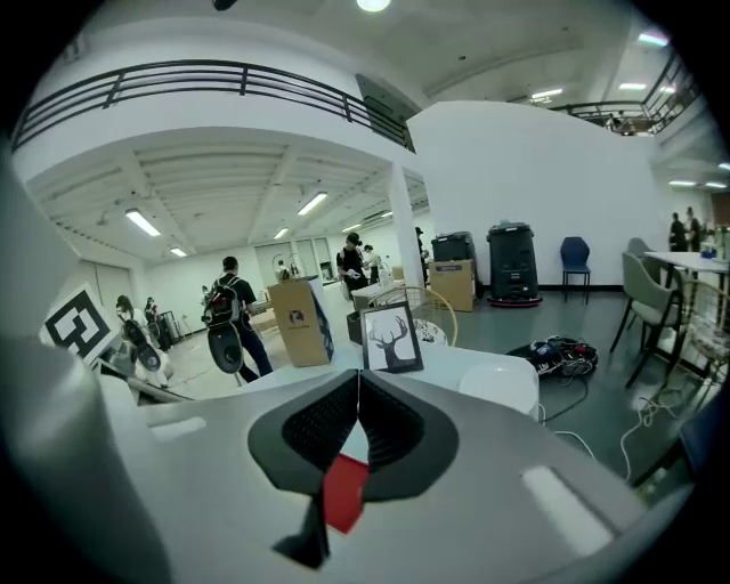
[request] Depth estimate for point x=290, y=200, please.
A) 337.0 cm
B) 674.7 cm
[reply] A
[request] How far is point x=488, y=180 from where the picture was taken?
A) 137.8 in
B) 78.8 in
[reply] B
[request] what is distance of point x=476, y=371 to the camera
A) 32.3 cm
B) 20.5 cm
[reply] A
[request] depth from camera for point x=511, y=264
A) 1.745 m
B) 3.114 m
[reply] A
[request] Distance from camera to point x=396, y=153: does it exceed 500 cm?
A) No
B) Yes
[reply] A
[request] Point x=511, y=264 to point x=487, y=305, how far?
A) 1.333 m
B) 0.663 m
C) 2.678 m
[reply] B
